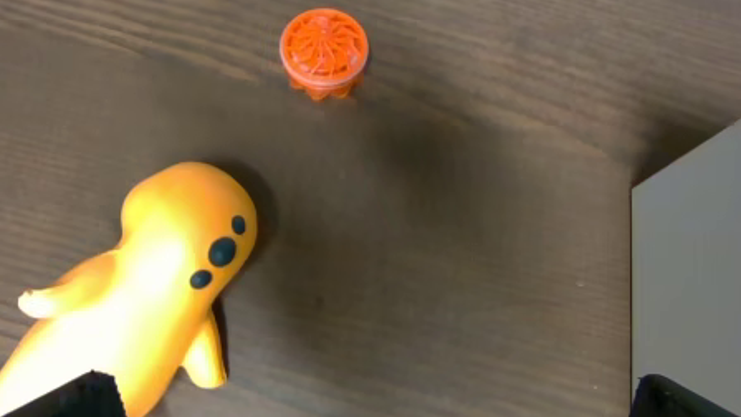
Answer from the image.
1. If someone at the camera is told to take the rightmost of the two, which do they pick, the yellow figure toy seen at [126, 326] or the small round orange ridged cap seen at [325, 38]?
A) the small round orange ridged cap B) the yellow figure toy
A) the small round orange ridged cap
2. If you sort the yellow figure toy seen at [126, 326] and the small round orange ridged cap seen at [325, 38] by negative x ascending, which is at index 0, the yellow figure toy seen at [126, 326] or the small round orange ridged cap seen at [325, 38]?
A) the yellow figure toy B) the small round orange ridged cap
B) the small round orange ridged cap
